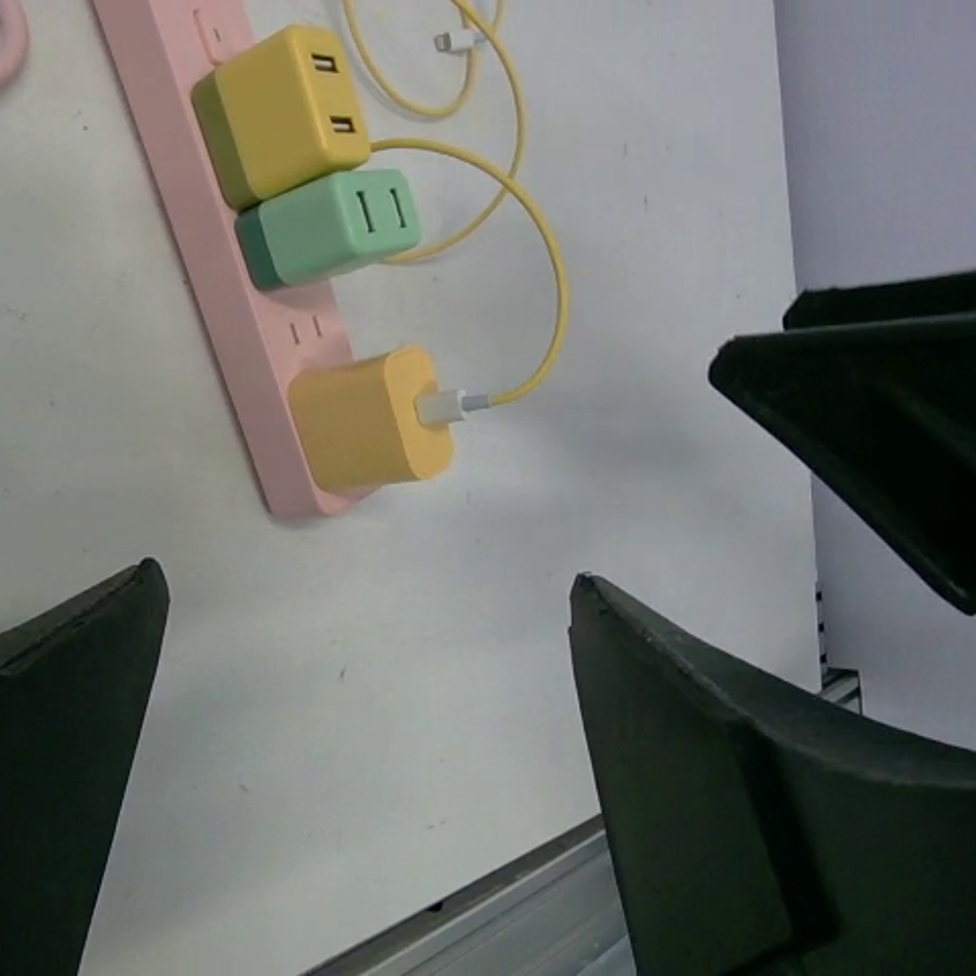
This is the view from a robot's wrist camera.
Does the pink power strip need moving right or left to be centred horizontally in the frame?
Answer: right
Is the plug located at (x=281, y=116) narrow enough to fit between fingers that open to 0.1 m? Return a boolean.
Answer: true
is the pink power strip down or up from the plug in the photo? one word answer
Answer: down
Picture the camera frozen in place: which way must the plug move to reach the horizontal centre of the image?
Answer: right
